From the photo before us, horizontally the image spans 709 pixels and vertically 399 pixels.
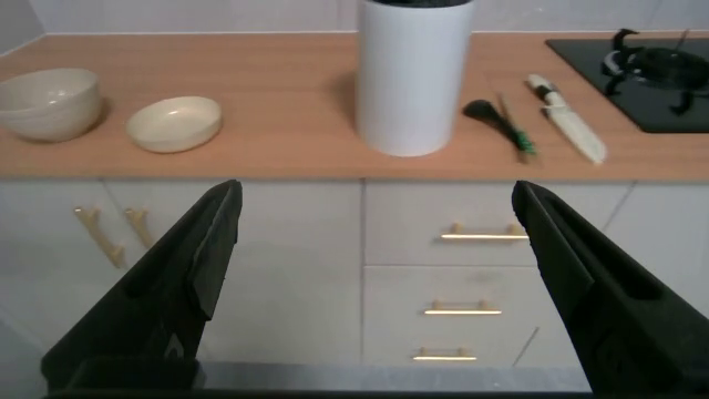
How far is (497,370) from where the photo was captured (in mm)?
975

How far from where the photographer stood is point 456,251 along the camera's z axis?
60.3 cm

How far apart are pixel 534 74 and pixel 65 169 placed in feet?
2.454

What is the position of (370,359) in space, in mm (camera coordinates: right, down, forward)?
(41, 416, 930)

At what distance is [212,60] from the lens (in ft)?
2.437

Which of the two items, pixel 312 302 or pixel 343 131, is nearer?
pixel 343 131

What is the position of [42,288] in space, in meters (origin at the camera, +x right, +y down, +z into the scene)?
(-0.661, 0.193, 0.761)

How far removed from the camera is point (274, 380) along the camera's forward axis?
1002mm

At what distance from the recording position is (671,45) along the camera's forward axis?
781 mm

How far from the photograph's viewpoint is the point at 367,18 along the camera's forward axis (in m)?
0.398

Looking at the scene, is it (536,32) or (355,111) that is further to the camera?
(536,32)

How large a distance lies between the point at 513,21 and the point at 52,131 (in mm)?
931

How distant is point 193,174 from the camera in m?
0.474

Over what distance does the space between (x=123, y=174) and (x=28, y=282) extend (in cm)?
49.2

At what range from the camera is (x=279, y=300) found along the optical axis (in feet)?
2.397

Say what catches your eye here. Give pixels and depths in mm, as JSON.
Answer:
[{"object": "drawers", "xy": [476, 276], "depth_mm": 654}]

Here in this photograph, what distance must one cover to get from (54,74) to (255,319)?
57.4 centimetres
